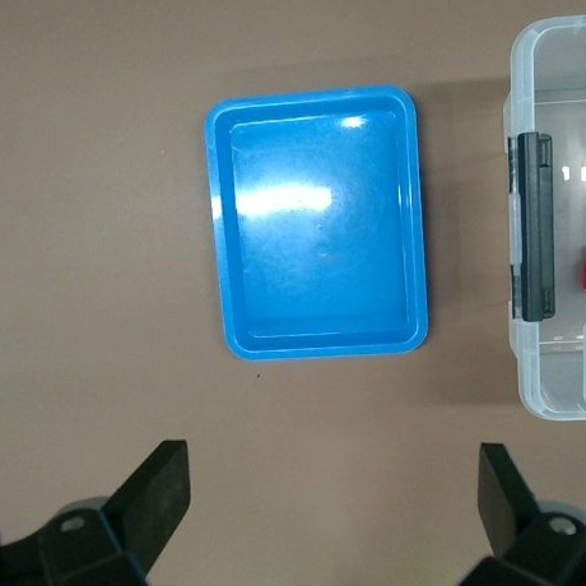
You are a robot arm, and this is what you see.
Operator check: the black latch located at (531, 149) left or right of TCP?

right

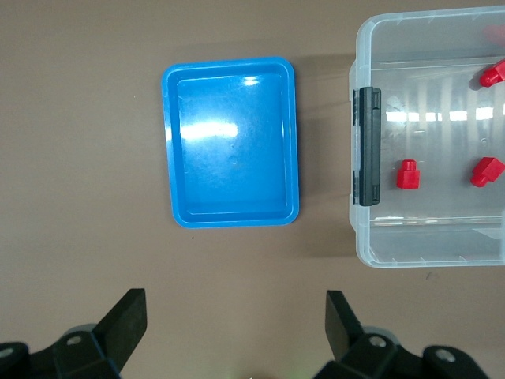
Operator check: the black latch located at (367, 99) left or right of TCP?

right

